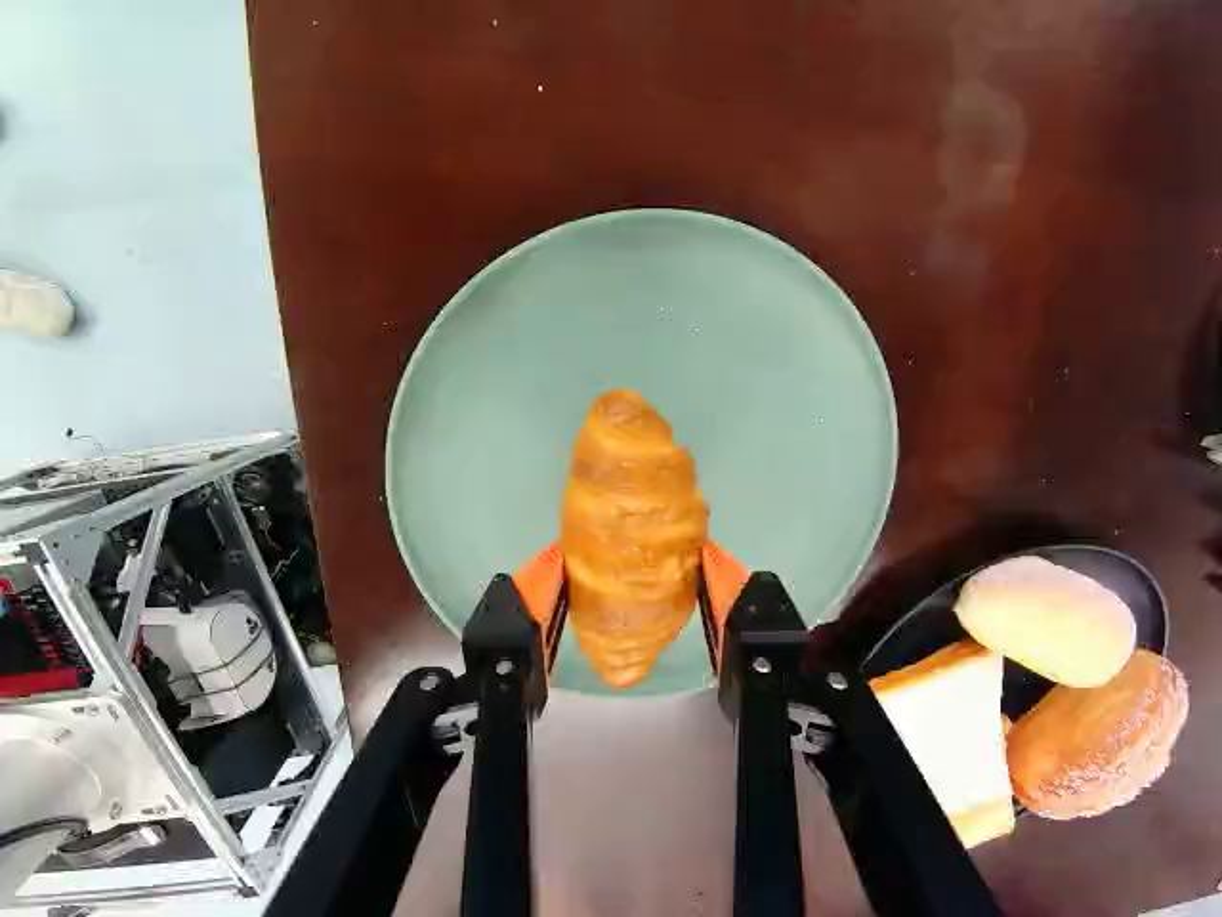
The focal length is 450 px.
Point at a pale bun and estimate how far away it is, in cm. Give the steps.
Position in the image: (1051, 618)
Edge pixels: (970, 579), (1129, 659)
Span in the image = √((1129 − 970)² + (659 − 579)²) = 178 px
True span ≈ 9.9 cm
Depth = focal length × true span / span in the image = 450 × 9.9 / 178 = 25.0 cm
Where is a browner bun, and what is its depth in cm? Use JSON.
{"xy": [1102, 736], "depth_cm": 27.0}
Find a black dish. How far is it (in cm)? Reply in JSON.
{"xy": [1138, 577], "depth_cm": 29.1}
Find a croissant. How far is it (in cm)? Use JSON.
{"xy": [634, 526], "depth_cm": 15.6}
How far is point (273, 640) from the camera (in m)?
0.720
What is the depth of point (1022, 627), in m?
0.243
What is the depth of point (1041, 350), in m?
0.245
